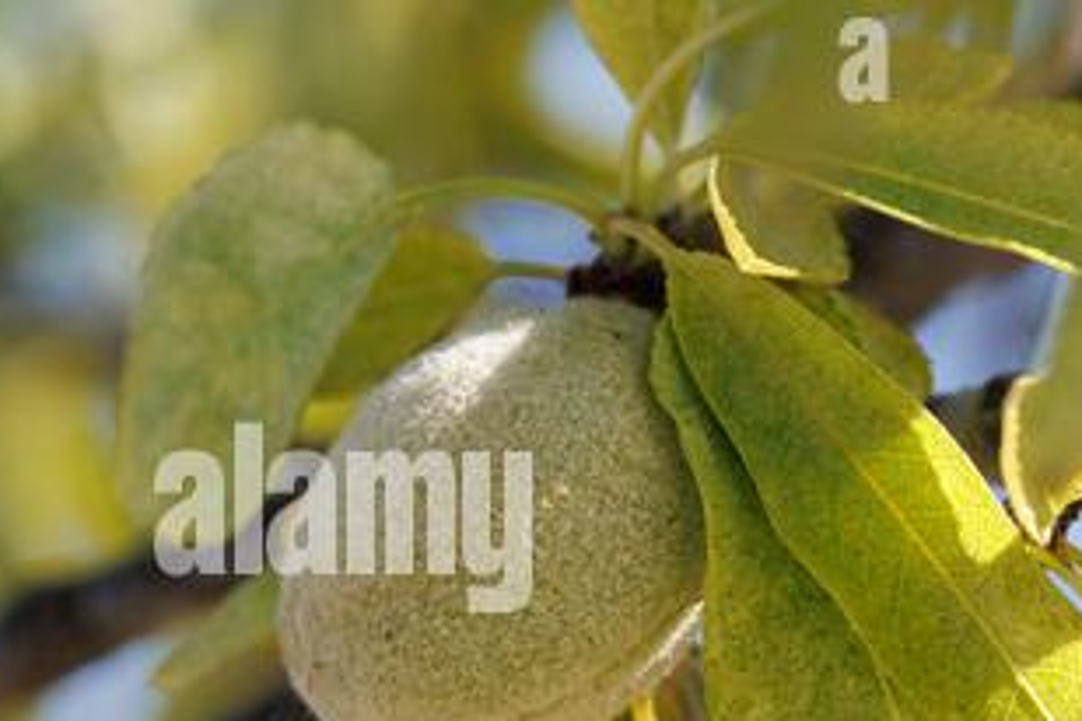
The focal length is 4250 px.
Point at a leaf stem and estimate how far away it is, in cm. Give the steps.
Position in the image: (498, 190)
Edges: (400, 194), (604, 208)
Size in the image = sqrt((604 - 400)^2 + (208 - 194)^2) = 204 px
True size: about 1.5 cm
Depth = focal length * true size / size in the image = 4250 * 1.5 / 204 = 31.2 cm
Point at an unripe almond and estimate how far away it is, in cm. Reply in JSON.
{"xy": [579, 554], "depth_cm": 28.2}
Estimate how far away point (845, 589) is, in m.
0.276
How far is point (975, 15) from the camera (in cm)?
36.9
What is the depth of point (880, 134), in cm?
28.9
